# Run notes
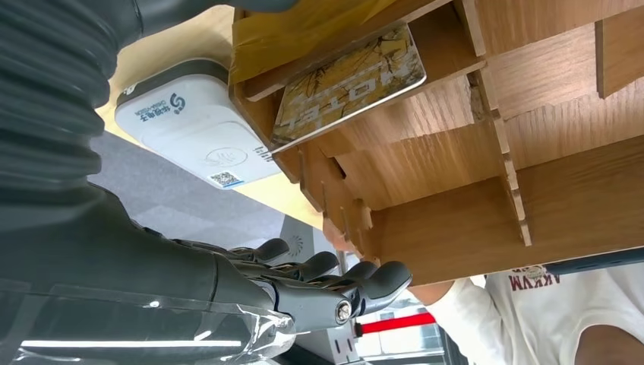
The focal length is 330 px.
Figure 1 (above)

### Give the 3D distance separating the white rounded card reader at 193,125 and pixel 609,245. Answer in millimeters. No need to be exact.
256

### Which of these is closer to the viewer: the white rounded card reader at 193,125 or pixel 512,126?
pixel 512,126

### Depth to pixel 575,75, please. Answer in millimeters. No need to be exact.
153

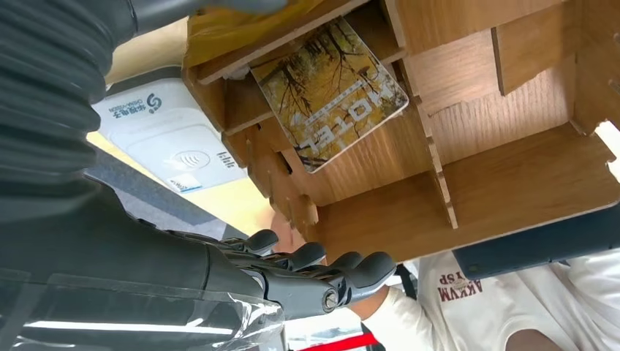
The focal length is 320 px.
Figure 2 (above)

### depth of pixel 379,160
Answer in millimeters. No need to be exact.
244

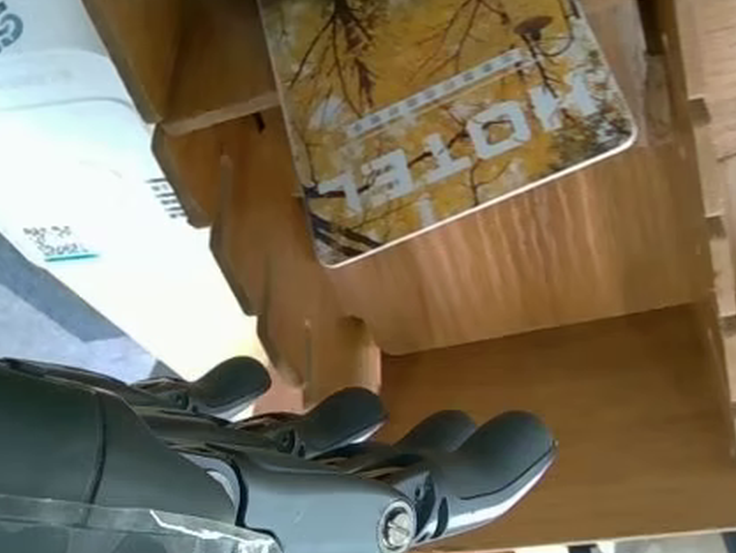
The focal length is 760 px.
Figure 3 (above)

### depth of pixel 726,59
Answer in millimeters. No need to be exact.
169

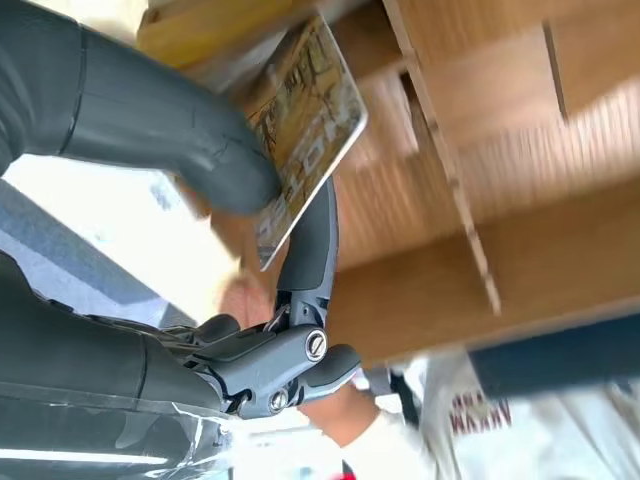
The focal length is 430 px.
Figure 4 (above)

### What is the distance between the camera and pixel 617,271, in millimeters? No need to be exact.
210

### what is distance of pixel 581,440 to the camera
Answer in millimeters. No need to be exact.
672

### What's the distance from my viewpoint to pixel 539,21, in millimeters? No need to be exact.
166

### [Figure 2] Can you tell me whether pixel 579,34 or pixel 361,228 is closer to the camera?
pixel 579,34

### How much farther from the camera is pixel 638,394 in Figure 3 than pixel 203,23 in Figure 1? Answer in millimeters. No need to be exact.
40

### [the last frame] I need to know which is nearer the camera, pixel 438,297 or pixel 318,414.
pixel 438,297

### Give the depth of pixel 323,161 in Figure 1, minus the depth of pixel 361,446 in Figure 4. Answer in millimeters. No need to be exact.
-468

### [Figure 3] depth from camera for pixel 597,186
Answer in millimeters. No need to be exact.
205

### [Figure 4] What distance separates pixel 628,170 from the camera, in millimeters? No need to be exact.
227

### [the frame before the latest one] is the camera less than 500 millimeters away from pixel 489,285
yes

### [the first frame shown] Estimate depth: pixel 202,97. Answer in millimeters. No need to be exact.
203

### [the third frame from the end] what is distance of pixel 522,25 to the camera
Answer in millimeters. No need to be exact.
171

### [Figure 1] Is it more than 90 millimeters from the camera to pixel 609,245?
yes

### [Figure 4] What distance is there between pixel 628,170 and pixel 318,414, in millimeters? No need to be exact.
537

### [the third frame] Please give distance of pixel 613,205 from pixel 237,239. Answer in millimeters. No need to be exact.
103

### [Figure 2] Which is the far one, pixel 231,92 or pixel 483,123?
pixel 483,123

